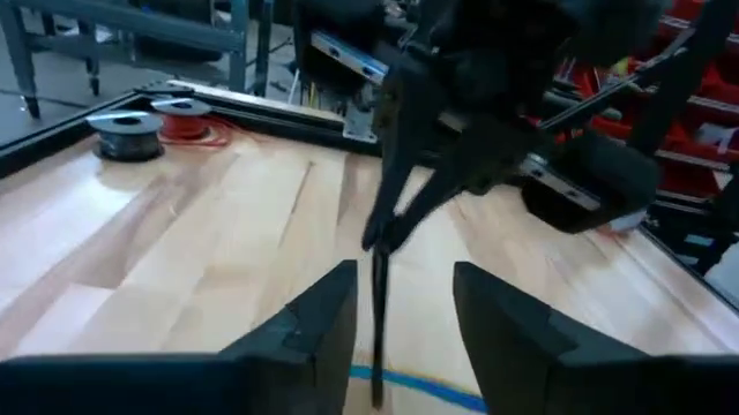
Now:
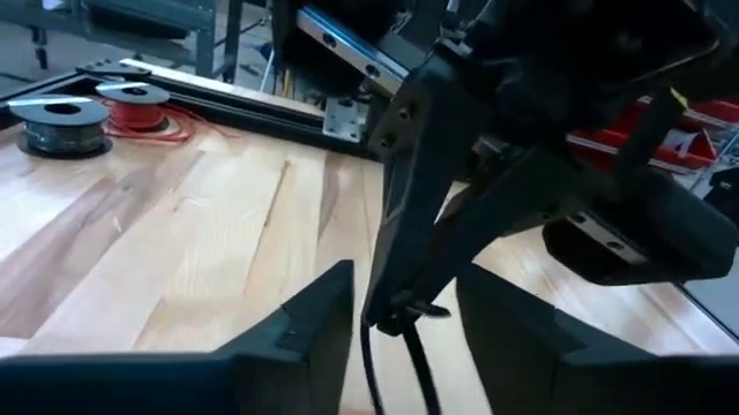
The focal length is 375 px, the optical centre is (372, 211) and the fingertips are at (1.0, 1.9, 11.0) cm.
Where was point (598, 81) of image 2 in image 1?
[526, 62]
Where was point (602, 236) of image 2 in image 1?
[560, 187]
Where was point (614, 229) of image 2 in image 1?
[568, 180]
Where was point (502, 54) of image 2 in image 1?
[457, 49]
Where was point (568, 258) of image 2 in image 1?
[547, 214]
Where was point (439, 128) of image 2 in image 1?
[411, 109]
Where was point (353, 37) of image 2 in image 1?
[351, 47]
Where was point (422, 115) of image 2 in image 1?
[398, 98]
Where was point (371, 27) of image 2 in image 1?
[361, 38]
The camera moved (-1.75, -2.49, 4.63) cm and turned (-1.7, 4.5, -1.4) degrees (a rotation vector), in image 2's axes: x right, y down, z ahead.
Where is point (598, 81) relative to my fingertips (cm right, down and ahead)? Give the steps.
In image 1: (526, 62)
Lens distortion: small
Corrected for the turn = (526, 62) rotated by (1.7, -4.5, 1.4) degrees = (498, 57)
Disparity in x = 498 - 598 = -100 px
Pixels from centre = 498 - 372 = 126 px
Depth = (focal length · move right - pixels from centre · move ahead) / disparity = (375 · (-1.75) - 126 · 4.63) / (-100) = (-656.25 - 583.38) / (-100) = -1239.63 / (-100) = 12.4 cm
Right of the camera ≈ 7.6 cm
Down from the camera ≈ -4.4 cm
Offset = (right, down, depth) - fingertips = (7.6, -4.4, 12.4) - (1.0, 1.9, 11.0) = (6.6, -6.3, 1.4) cm
Between the fingers? no
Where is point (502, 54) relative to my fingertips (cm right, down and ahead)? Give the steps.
In image 1: (457, 49)
Lens distortion: small
Corrected for the turn = (457, 49) rotated by (1.7, -4.5, 1.4) degrees = (431, 40)
Disparity in x = 431 - 502 = -71 px
Pixels from centre = 431 - 372 = 59 px
Depth = (focal length · move right - pixels from centre · move ahead) / disparity = (375 · (-1.75) - 59 · 4.63) / (-71) = (-656.25 - 273.17) / (-71) = -929.42 / (-71) = 13.1 cm
Right of the camera = (x - centre x) · depth / focal length = (502 - 372) · 13.1 / 375 = 4.5 cm
Down from the camera = (y - centre y) · depth / focal length = (54 - 211) · 13.1 / 375 = -5.5 cm
Offset = (right, down, depth) - fingertips = (4.5, -5.5, 13.1) - (1.0, 1.9, 11.0) = (3.5, -7.4, 2.1) cm
Between the fingers? no
